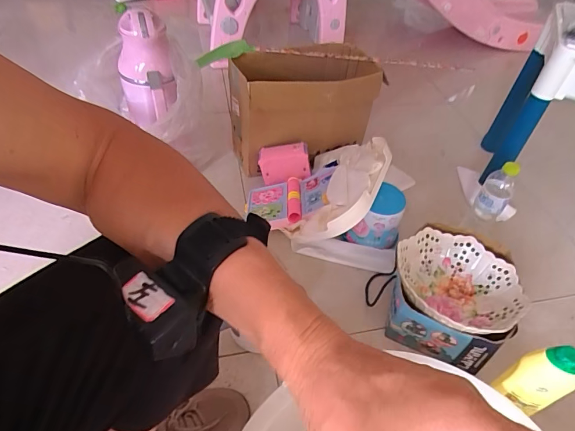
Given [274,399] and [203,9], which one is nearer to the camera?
[274,399]

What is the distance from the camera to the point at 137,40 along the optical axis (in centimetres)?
75.6

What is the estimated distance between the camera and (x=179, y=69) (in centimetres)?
76.8

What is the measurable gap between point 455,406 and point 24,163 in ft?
0.895

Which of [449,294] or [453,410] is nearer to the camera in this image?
[453,410]

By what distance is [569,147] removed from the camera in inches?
45.31

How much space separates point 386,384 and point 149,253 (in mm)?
179

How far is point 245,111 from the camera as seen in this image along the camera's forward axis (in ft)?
3.098

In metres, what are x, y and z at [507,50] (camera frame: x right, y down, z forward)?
(1.078, -0.806, 1.863)

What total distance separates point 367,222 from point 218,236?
0.621m

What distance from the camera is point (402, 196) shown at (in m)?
0.866

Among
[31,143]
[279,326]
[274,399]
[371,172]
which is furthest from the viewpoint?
[371,172]

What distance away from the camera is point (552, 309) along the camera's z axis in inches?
32.28

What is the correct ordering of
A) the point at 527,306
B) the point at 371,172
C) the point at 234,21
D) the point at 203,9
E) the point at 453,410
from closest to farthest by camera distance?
1. the point at 453,410
2. the point at 527,306
3. the point at 371,172
4. the point at 234,21
5. the point at 203,9

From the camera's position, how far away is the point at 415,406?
0.577 feet

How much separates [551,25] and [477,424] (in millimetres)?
1078

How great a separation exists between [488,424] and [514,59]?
7.153 ft

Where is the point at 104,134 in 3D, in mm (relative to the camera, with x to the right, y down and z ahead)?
(-129, -57, 280)

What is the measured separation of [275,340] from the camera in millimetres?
213

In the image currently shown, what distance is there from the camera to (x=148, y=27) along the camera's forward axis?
0.739 m

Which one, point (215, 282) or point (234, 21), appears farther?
point (234, 21)

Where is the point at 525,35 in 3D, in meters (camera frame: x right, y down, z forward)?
(1.127, -0.852, 1.802)

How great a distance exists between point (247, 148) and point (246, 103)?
0.134 m
